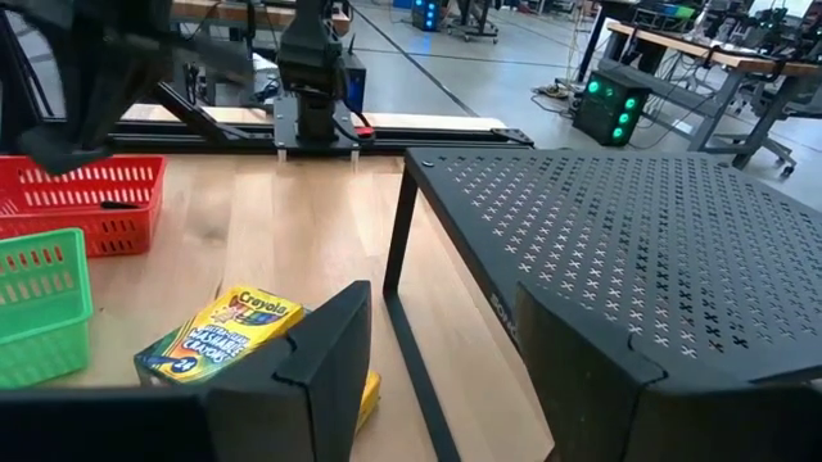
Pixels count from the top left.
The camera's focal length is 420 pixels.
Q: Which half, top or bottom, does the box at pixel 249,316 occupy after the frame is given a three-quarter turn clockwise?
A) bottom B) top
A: A) bottom
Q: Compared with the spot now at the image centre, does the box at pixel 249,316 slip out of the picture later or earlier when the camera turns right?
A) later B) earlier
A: B) earlier
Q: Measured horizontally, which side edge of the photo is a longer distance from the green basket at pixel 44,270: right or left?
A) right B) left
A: A) right
